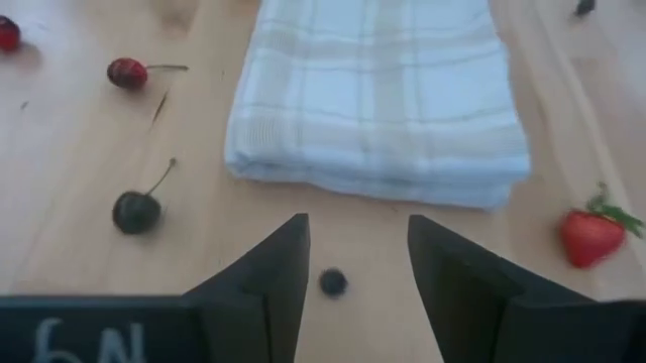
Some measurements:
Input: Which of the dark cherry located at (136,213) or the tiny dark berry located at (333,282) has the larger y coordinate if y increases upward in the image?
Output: the dark cherry
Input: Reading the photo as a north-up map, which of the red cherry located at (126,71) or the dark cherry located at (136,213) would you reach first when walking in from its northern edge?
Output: the red cherry
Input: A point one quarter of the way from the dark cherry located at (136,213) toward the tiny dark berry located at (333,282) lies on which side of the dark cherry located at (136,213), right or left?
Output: right
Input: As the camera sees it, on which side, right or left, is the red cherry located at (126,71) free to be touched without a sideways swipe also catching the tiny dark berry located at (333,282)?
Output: left
